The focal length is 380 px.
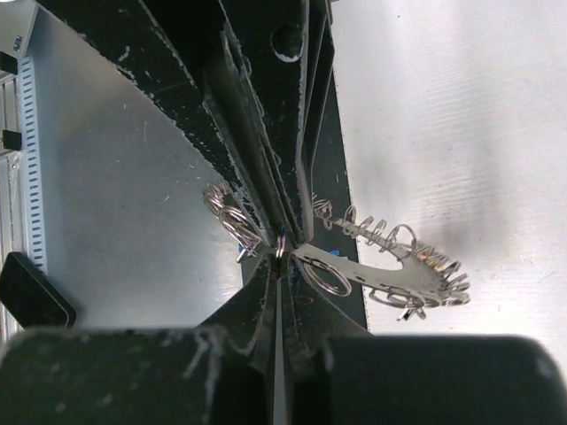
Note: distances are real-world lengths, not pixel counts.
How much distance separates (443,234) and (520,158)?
84 mm

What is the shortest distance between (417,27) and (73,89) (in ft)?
1.517

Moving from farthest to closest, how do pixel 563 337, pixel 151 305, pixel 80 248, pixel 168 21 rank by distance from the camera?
pixel 80 248, pixel 151 305, pixel 563 337, pixel 168 21

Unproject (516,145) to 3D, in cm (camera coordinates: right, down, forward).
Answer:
(18.8, -5.4, 30.7)

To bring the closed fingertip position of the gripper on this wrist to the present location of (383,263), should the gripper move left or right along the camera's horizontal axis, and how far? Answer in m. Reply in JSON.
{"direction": "right", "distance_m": 0.092}

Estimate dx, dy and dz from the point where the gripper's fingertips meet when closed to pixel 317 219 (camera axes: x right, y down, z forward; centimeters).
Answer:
(3.5, -1.2, 22.6)

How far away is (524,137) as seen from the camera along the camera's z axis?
30.5cm

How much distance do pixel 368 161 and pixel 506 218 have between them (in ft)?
0.409

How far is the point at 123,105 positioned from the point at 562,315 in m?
0.517

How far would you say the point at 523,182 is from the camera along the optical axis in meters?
0.304

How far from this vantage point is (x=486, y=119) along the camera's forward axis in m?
0.317

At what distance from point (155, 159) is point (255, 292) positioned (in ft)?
1.336

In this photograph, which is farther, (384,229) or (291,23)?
(384,229)

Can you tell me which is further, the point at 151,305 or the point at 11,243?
the point at 11,243

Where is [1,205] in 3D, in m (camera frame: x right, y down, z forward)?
(-0.452, -0.011, 0.607)

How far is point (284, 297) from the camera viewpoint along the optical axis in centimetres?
9.8

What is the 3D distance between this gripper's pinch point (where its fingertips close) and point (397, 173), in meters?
0.229

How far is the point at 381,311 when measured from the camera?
0.347 m

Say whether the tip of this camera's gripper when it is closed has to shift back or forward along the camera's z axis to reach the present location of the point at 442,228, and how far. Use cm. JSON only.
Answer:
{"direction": "forward", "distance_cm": 17.9}

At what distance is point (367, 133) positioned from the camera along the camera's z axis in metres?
0.359

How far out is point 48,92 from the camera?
0.563 meters

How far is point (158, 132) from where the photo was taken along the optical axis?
469mm

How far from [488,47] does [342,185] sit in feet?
0.551

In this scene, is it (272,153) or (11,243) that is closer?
(272,153)

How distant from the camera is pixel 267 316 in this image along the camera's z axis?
0.086m

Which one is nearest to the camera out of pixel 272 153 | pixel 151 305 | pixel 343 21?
pixel 272 153

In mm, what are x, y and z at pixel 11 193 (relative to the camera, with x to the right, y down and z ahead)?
(-426, -30, 595)
